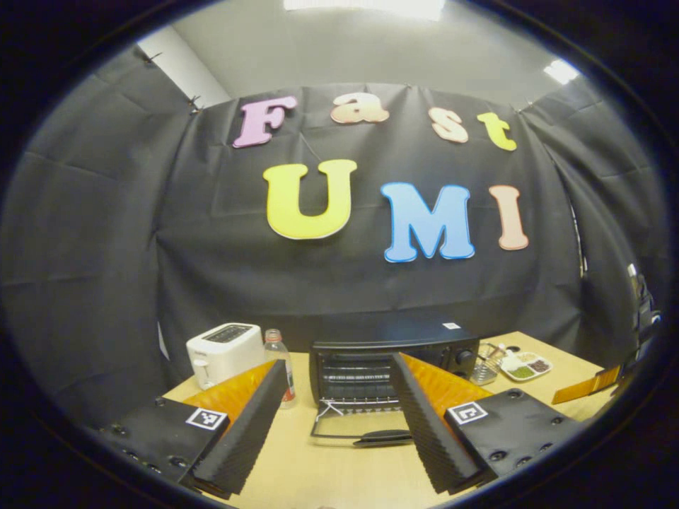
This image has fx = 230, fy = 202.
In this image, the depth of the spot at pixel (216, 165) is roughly 0.812 m.
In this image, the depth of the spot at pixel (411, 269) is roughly 0.777 m.
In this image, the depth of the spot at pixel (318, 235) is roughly 0.787 m.
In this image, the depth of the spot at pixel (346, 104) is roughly 0.829 m.
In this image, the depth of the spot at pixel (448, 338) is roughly 0.402 m.
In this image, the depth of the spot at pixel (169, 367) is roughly 0.686 m.
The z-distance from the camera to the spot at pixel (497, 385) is 0.388 m.
